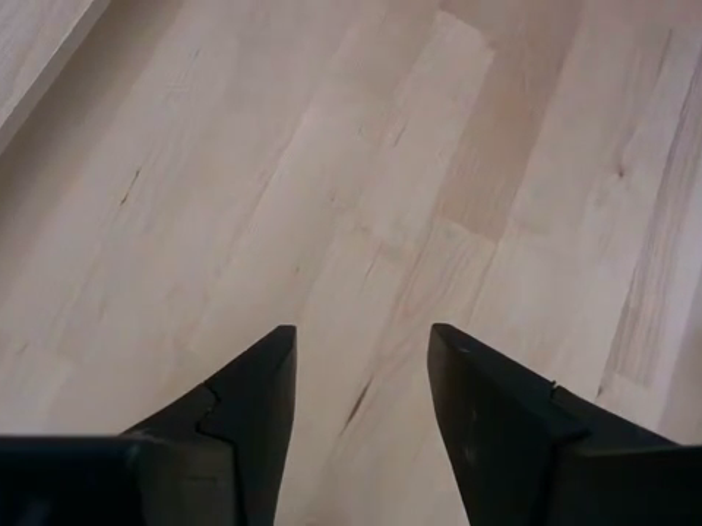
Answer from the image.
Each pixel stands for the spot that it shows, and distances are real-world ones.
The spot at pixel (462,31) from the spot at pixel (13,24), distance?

10.4 inches

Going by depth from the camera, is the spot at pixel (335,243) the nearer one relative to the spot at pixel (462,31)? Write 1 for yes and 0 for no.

1

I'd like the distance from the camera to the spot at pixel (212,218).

10.5 inches

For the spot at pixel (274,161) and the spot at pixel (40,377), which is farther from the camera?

the spot at pixel (274,161)

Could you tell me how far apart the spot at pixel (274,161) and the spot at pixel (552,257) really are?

7.4 inches

